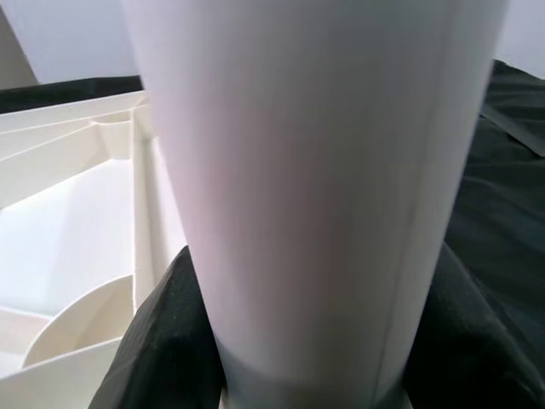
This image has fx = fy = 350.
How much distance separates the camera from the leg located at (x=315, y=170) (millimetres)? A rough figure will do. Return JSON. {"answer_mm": 47}
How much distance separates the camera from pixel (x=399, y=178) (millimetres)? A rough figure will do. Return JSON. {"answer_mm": 49}
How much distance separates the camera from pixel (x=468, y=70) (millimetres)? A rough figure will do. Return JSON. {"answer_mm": 44}
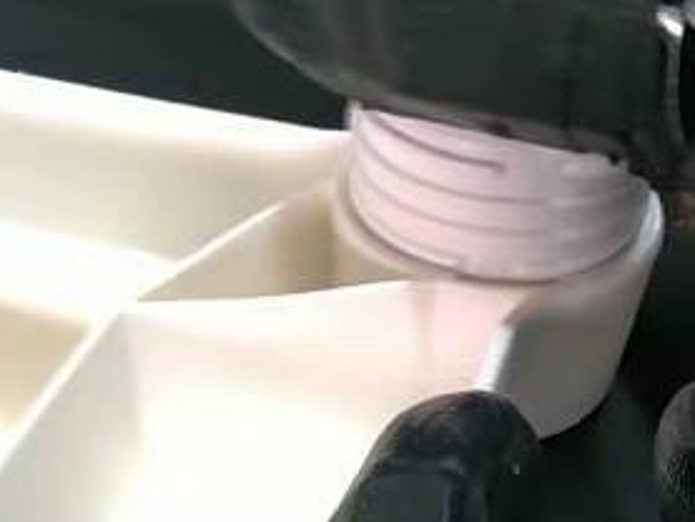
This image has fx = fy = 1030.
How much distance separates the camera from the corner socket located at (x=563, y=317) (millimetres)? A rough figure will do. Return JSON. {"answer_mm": 135}
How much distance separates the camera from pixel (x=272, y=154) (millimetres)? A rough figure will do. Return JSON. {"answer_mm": 165}
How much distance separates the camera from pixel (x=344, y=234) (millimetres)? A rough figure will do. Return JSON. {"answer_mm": 151}
